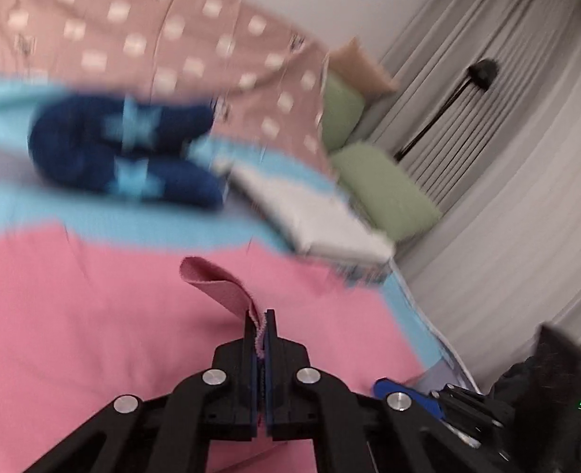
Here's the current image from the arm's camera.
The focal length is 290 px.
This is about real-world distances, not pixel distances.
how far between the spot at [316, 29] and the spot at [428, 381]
1429 mm
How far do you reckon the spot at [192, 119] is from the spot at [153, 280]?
166 mm
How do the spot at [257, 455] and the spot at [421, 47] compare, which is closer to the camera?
The spot at [257, 455]
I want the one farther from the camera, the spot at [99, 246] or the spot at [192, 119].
The spot at [192, 119]
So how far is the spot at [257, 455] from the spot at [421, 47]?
1814 mm
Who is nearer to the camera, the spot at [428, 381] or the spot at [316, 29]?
The spot at [428, 381]
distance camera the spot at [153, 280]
199 mm
